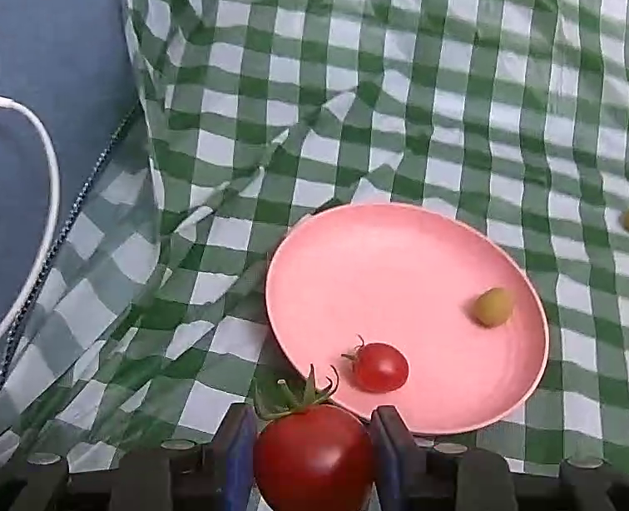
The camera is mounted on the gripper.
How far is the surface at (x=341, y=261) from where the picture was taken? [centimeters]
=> approx. 45.7 cm
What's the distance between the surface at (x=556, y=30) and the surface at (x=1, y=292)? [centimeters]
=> approx. 60.5 cm
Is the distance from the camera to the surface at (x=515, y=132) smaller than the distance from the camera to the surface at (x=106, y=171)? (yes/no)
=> no
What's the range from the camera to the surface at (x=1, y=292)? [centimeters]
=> approx. 29.7 cm
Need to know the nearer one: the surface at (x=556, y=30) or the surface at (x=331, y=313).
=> the surface at (x=331, y=313)
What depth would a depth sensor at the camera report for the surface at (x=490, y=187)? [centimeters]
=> approx. 56.2 cm
